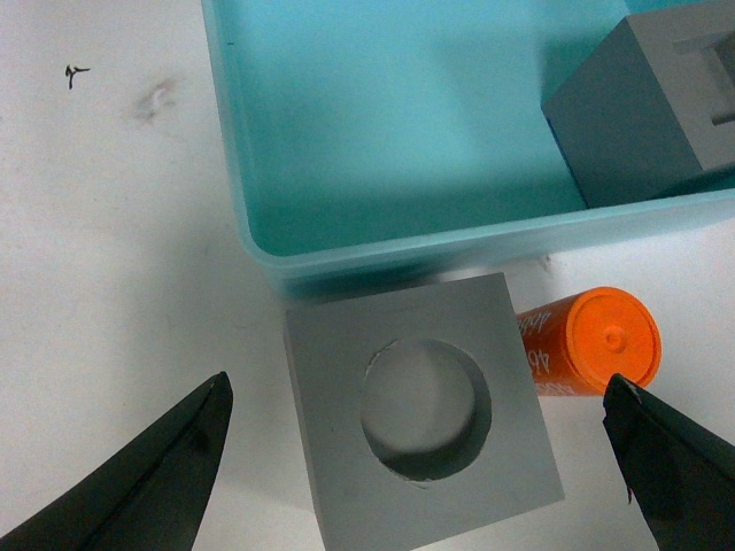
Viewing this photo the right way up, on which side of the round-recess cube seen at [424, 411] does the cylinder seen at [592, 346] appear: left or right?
right
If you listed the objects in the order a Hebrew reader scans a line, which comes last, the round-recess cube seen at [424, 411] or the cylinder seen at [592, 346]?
the round-recess cube
